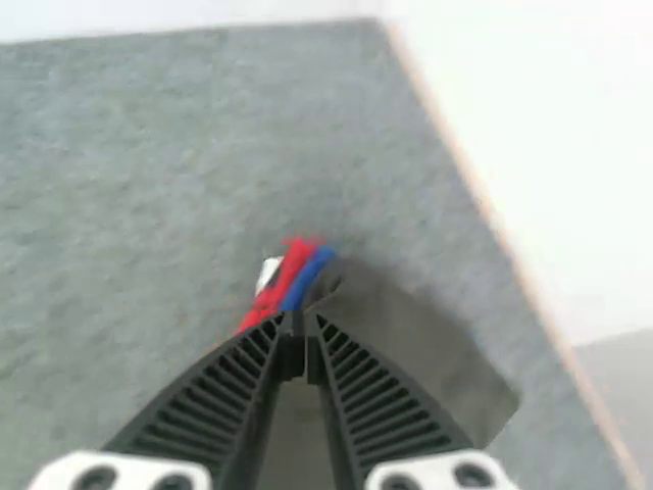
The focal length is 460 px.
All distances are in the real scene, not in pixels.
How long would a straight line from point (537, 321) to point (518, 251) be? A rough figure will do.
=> Best guess: 68 mm.
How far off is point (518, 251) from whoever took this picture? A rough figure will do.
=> 450 mm, roughly.
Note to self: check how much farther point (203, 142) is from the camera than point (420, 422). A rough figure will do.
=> Something like 303 mm.
